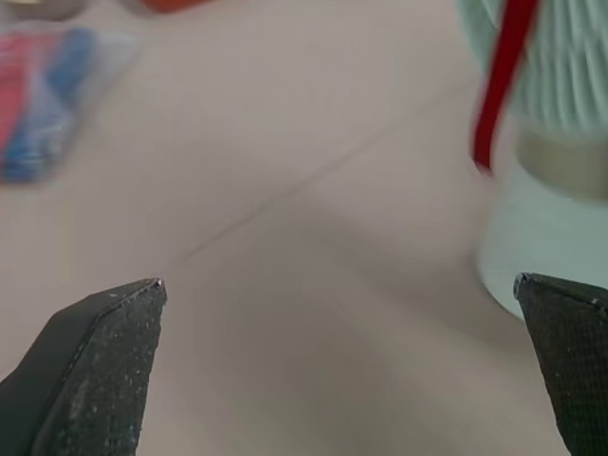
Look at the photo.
Looking through the camera, the red strip seen at (510, 56) is about 0.152 m away.
The distance between the camera and point (44, 64) comes out to 0.356 m.
Of the two, point (202, 235) and point (536, 333), the one nearest the camera is point (536, 333).
